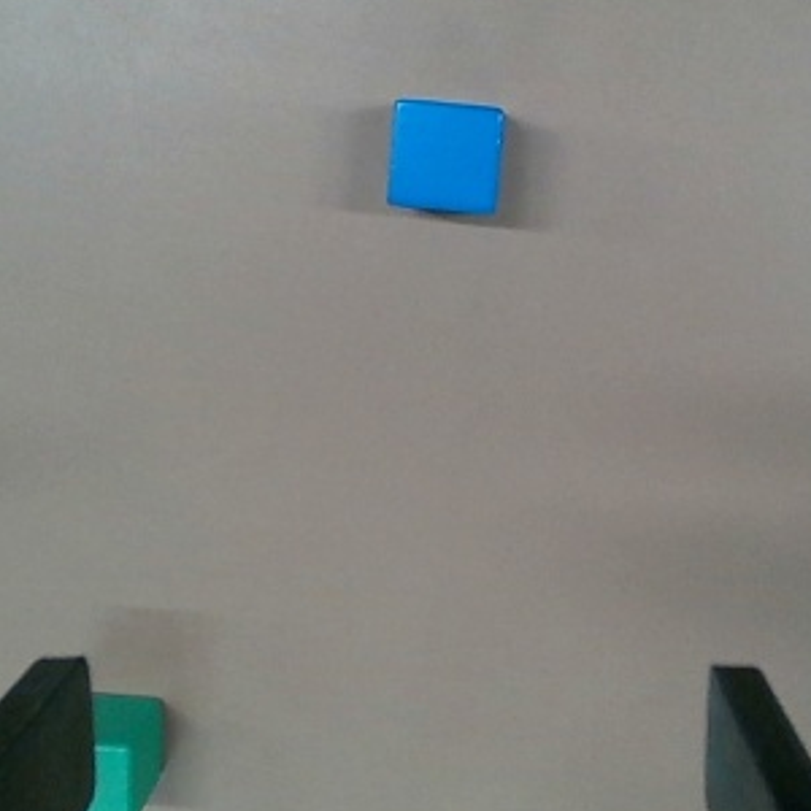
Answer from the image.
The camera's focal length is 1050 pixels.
Of the green cube at [128, 723] and the blue block at [447, 144], the camera is farther from the green cube.
The blue block at [447, 144] is approximately 50 mm in width.
